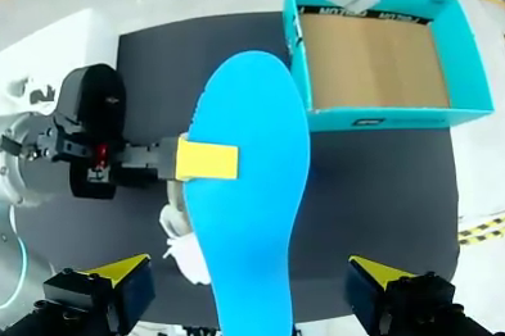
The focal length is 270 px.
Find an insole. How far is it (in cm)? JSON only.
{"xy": [249, 223], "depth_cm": 18.2}
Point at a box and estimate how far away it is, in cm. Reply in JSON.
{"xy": [384, 55], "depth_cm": 53.9}
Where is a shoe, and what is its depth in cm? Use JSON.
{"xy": [183, 249], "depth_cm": 47.1}
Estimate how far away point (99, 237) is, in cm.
54.9
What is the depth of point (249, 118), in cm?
19.0
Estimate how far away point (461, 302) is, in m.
1.188
